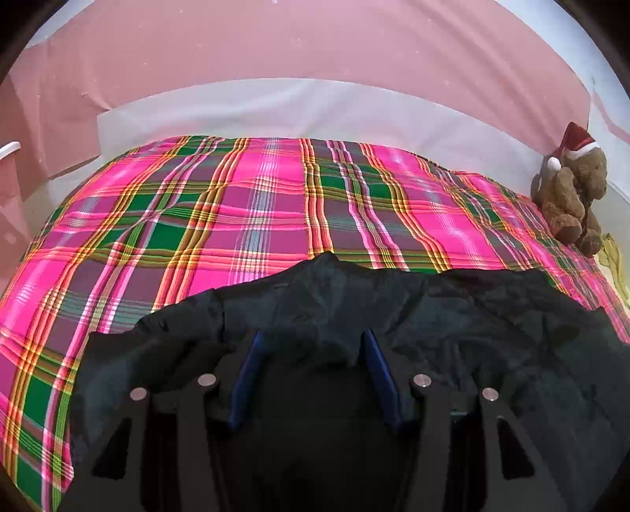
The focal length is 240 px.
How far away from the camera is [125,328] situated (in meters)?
0.140

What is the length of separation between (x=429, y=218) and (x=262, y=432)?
334 mm

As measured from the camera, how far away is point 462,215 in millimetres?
343

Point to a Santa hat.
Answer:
(577, 138)

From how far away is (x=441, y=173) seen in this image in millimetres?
496

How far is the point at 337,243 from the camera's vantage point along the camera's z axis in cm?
24.8

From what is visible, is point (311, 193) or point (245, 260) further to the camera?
point (311, 193)

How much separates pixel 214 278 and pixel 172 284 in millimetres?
38

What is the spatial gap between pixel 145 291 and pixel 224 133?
461 millimetres

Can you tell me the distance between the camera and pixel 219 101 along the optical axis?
421 millimetres

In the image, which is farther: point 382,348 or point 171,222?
point 171,222

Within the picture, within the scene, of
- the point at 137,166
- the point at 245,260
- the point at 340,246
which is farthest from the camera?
the point at 137,166

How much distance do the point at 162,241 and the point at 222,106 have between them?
1.346ft

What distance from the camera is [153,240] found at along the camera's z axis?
0.688ft

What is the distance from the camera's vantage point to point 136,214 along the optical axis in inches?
9.26

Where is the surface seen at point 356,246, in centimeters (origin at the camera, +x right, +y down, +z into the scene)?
(4.7, -2.4, 24.8)

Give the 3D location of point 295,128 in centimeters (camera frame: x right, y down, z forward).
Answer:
(-3.7, -32.2, 48.5)

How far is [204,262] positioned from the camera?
20.3 centimetres
